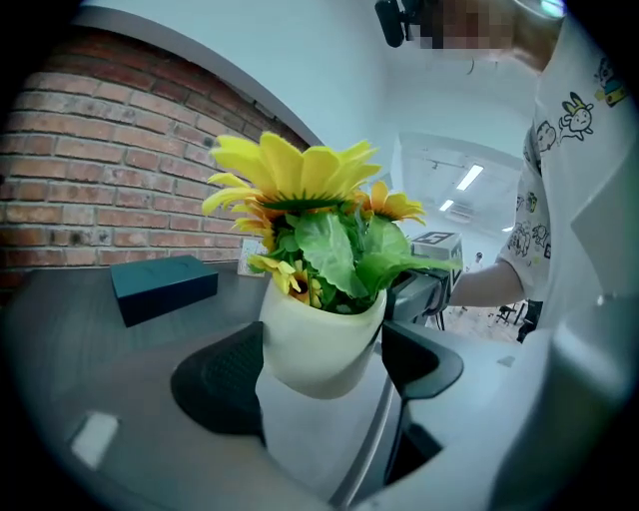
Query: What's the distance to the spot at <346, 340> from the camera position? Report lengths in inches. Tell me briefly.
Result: It's about 2.6 inches away.
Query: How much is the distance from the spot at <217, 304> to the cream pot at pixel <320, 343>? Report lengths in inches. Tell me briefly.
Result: approx 14.6 inches
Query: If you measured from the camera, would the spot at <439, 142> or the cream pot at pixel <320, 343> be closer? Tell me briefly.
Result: Pretty sure it's the cream pot at pixel <320, 343>.
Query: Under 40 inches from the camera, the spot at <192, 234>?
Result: yes
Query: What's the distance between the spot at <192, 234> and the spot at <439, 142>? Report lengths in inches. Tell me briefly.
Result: Straight line: 77.7 inches.
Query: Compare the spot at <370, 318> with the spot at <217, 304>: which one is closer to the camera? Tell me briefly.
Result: Going with the spot at <370, 318>.
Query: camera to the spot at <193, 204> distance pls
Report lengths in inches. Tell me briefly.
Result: Roughly 16.1 inches from the viewpoint.
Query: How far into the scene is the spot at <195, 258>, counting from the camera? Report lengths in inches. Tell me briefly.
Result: Roughly 14.4 inches.
